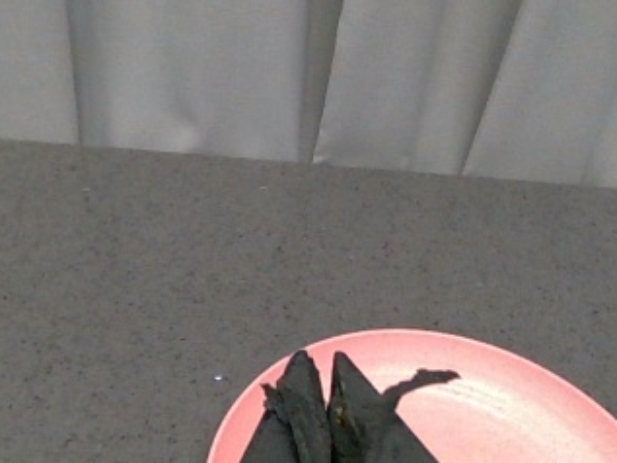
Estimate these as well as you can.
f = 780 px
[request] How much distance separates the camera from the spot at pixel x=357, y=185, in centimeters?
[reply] 64.7
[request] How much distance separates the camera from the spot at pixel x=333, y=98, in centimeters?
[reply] 62.1
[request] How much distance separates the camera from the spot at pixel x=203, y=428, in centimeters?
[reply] 42.1
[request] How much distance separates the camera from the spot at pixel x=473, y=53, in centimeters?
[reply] 61.8
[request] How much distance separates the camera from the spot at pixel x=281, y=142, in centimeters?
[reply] 65.3
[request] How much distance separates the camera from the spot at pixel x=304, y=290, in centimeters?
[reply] 52.9
